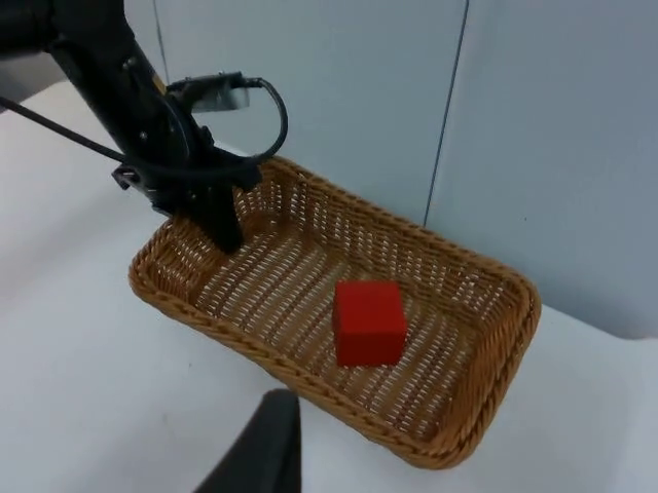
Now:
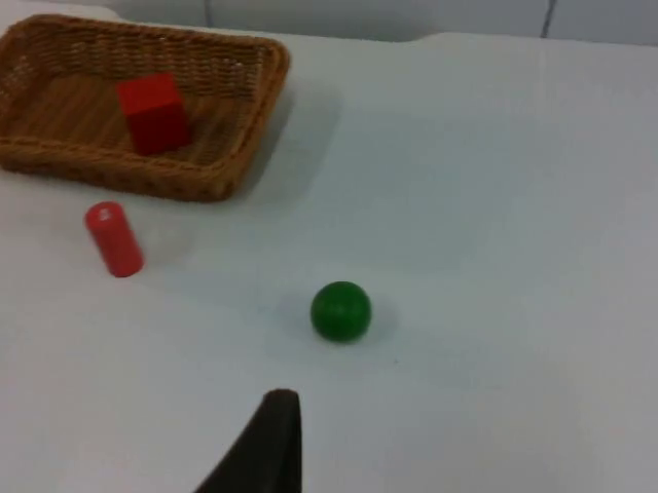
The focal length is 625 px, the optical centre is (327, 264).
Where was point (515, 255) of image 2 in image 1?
out of view
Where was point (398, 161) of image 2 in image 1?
out of view
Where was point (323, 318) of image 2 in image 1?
out of view
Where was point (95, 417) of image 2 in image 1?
out of view
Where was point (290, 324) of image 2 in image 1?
out of view
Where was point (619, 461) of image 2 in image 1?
out of view
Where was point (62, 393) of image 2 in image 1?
out of view
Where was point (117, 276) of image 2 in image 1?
out of view
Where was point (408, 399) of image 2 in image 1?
out of view
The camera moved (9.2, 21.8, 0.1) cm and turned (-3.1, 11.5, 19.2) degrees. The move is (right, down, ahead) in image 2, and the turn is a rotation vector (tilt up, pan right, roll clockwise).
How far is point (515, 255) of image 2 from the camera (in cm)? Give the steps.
Match in image 1: out of view, so can't triangulate
Estimated depth ≈ 50.6 cm
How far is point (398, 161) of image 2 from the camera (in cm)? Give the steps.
Match in image 1: out of view, so can't triangulate
Estimated depth ≈ 58.4 cm
